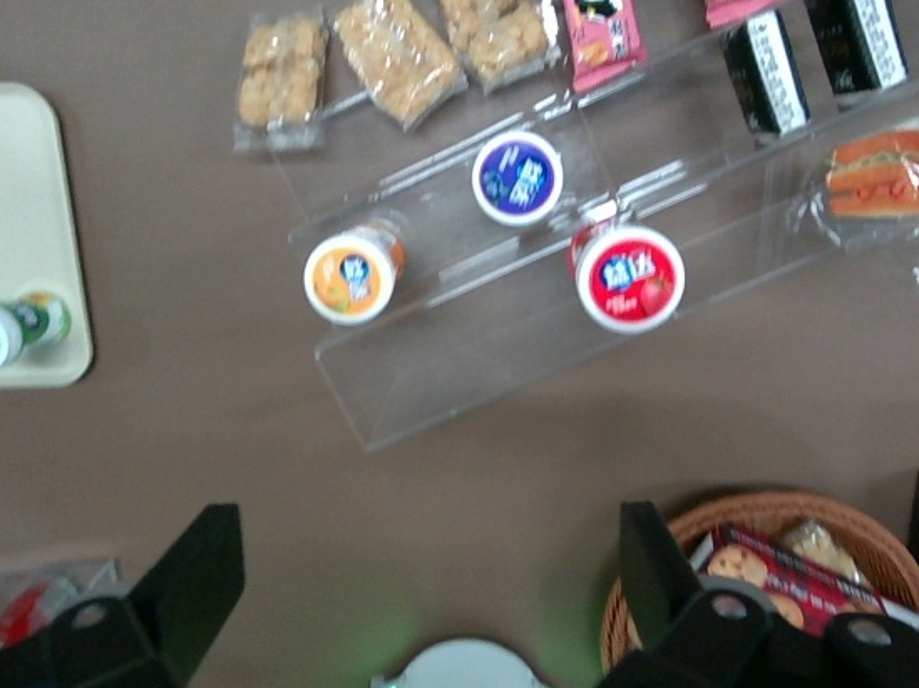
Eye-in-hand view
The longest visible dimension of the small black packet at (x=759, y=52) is 0.07 m.
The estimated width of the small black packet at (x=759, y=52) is 0.04 m.
